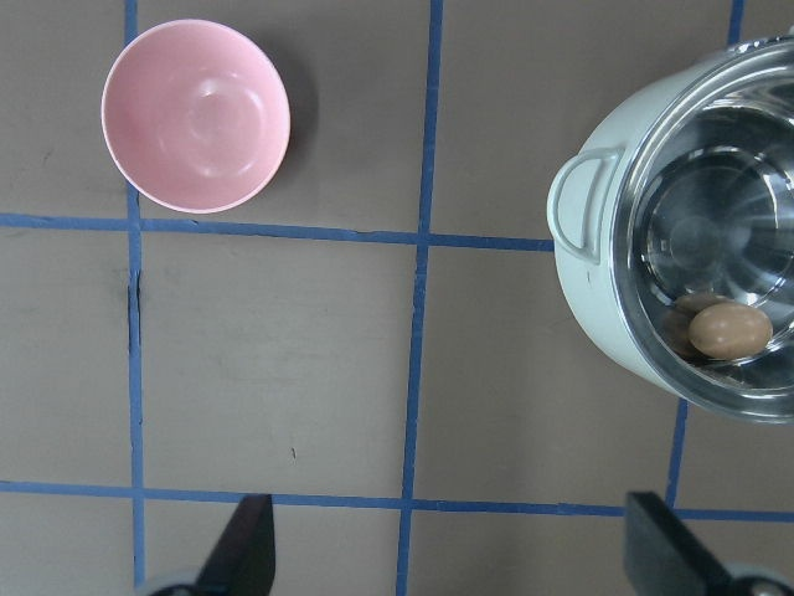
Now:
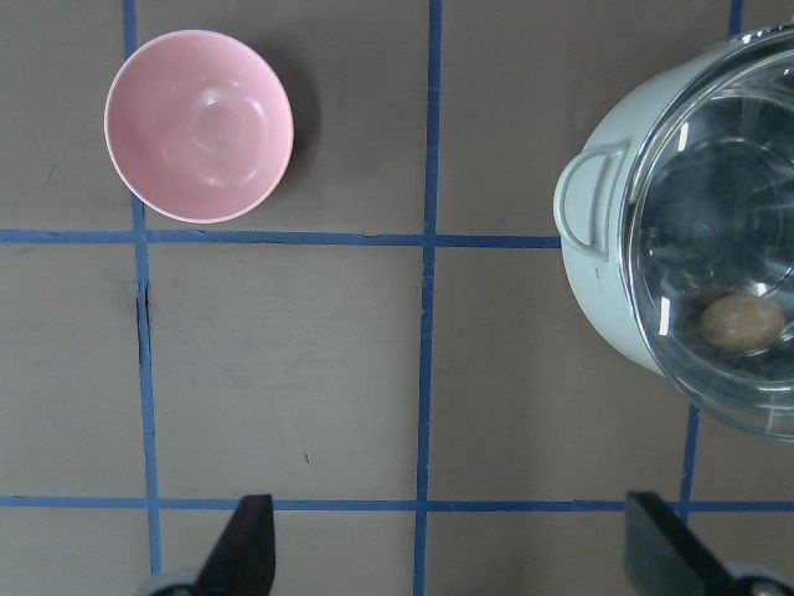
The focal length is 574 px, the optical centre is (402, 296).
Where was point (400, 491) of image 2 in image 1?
[385, 488]
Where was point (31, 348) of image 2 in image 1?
[20, 333]
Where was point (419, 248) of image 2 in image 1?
[413, 247]
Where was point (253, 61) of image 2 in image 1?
[253, 53]
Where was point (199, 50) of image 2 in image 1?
[199, 40]
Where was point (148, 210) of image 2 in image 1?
[142, 198]
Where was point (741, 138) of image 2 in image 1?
[735, 148]
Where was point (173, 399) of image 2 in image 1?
[161, 389]
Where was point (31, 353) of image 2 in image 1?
[20, 338]
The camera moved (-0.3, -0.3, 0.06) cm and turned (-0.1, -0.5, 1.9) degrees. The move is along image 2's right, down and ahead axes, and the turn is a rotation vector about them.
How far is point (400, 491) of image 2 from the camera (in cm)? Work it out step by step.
Match in image 1: (385, 488)
Lens distortion: small
Corrected for the turn = (385, 488) rotated by (0.1, 0.5, -1.9) degrees = (396, 487)
Disparity in x = 396 - 400 = -4 px, too small to triangulate
Depth by eye ~ 51.5 cm
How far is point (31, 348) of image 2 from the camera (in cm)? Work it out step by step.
Match in image 1: (20, 333)
Lens distortion: small
Corrected for the turn = (20, 333) rotated by (0.1, 0.5, -1.9) degrees = (29, 344)
Disparity in y = 344 - 348 = -4 px, too small to triangulate
Depth by eye ~ 49.0 cm
